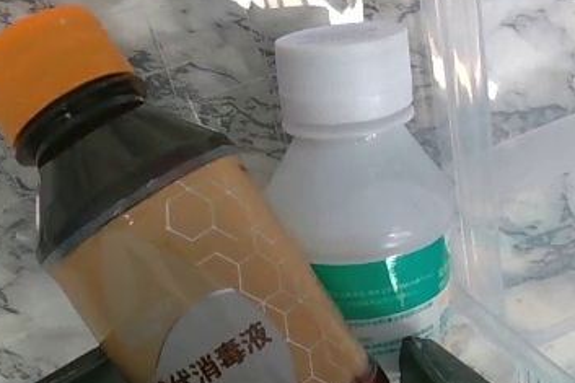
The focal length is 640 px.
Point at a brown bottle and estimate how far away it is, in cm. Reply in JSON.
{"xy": [162, 240], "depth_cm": 11.1}
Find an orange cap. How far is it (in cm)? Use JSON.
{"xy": [59, 48], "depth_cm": 11.4}
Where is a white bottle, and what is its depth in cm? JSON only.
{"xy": [360, 194], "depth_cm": 13.7}
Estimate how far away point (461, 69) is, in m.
0.175
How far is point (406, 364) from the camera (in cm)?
14.3
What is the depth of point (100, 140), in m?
0.114
